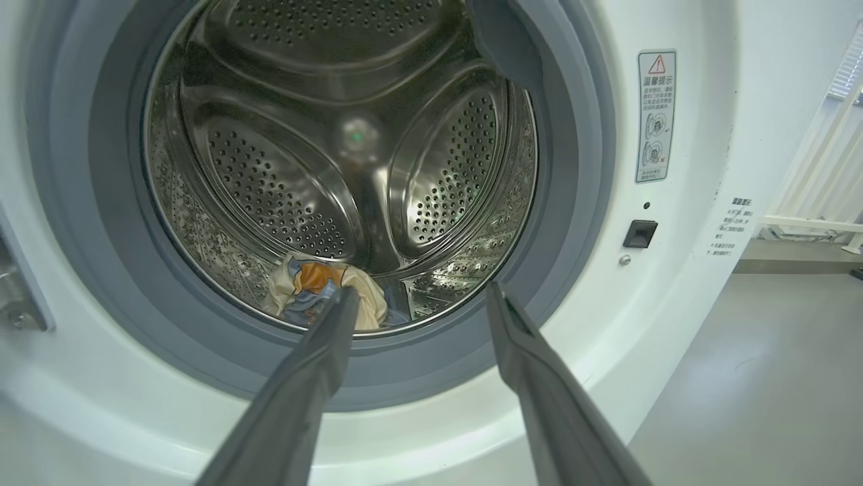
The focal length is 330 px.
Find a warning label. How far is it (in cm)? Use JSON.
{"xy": [655, 114], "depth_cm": 18.8}
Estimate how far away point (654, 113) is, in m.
0.188
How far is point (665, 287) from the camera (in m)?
0.226
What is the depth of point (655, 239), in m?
0.222
